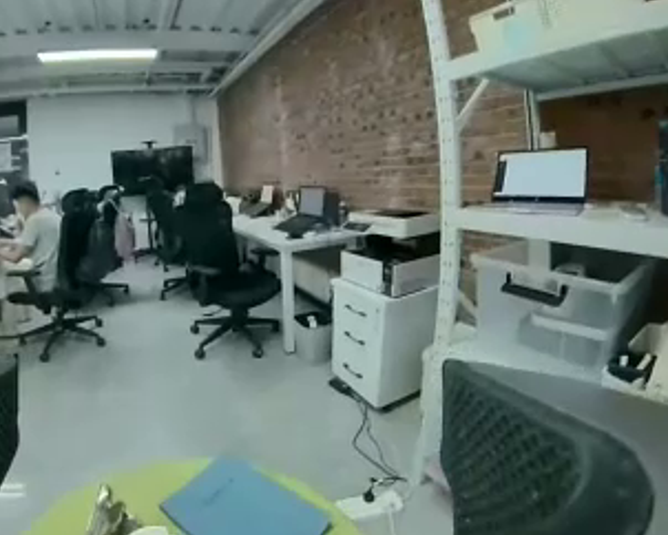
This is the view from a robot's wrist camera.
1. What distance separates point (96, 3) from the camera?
73.7 inches
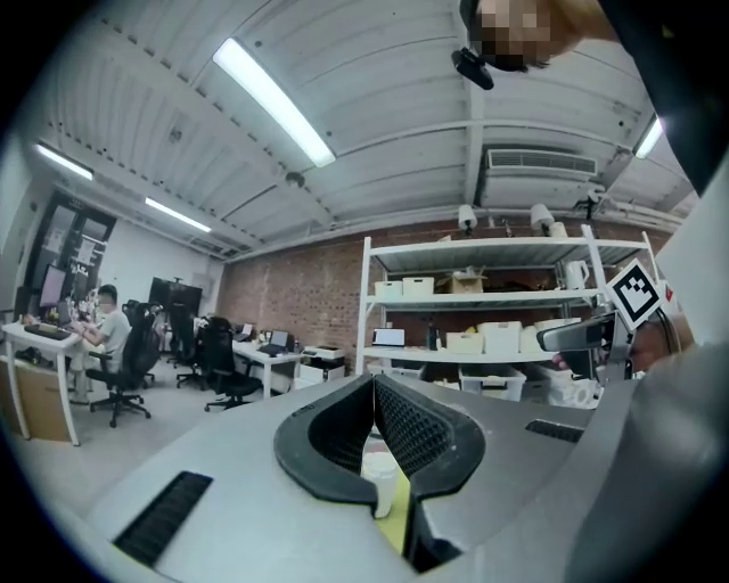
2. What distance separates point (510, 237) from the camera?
47.4 inches
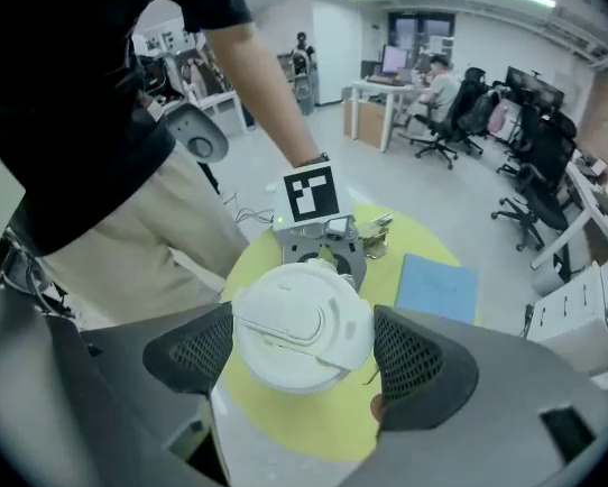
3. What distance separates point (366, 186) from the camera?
59.5 inches
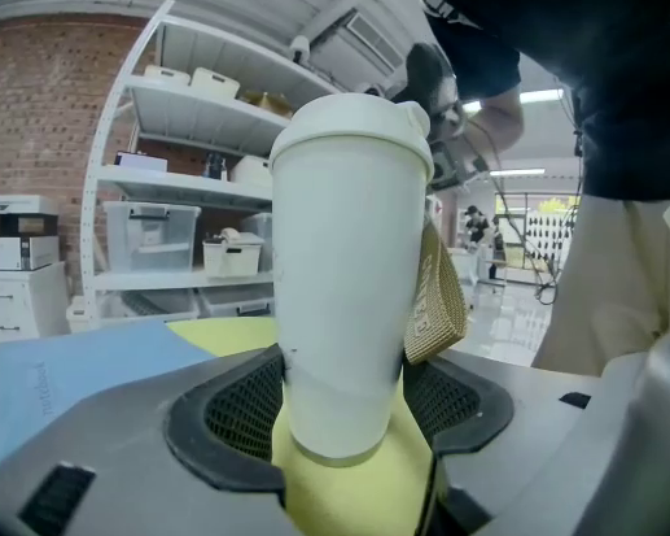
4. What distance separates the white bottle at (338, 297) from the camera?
2.7 inches
